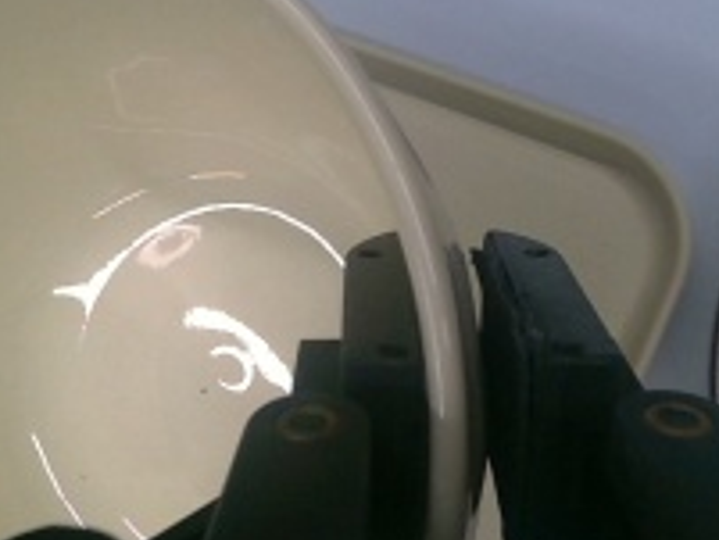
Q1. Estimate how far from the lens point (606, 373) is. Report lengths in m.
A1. 0.075 metres

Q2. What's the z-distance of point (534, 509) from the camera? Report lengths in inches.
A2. 3.0 inches

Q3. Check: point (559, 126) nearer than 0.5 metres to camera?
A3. yes

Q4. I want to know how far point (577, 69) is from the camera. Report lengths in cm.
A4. 22.9 centimetres

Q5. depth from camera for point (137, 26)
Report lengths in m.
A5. 0.135 metres

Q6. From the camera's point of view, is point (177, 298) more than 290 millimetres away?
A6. no

